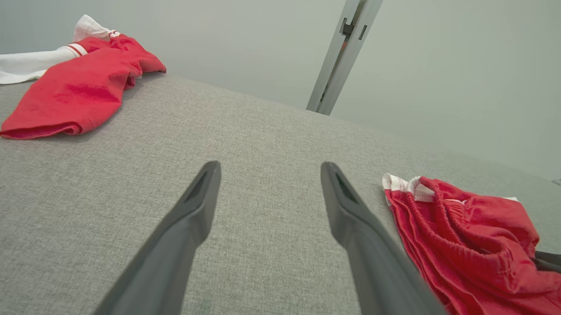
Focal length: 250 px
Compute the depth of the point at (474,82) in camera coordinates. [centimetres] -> About 72.1 centimetres.
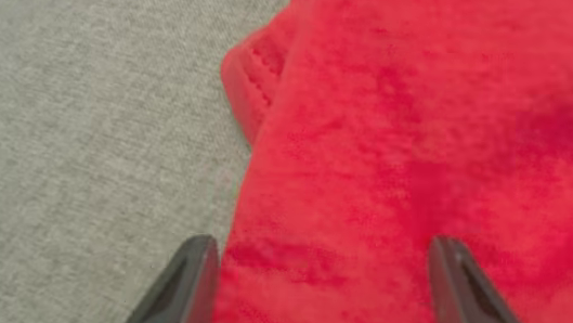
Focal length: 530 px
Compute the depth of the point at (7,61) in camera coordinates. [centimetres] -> About 15.1 centimetres.
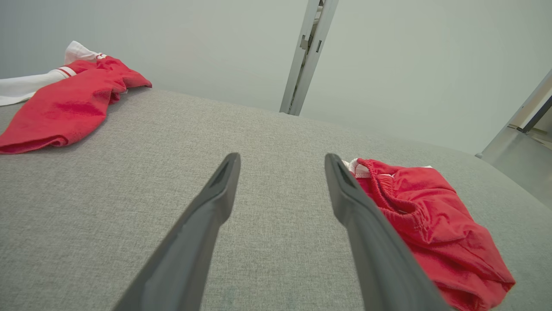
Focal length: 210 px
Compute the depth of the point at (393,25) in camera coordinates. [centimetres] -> About 63.6 centimetres.
